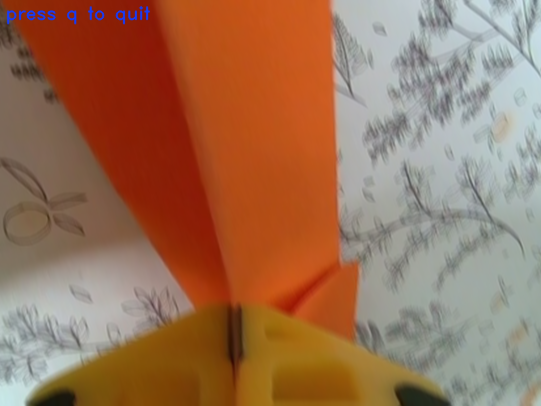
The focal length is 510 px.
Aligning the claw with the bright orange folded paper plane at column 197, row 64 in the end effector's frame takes 0.7 centimeters to the left and 4.3 centimeters up.
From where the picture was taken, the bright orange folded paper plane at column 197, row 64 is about 9.6 centimeters away.
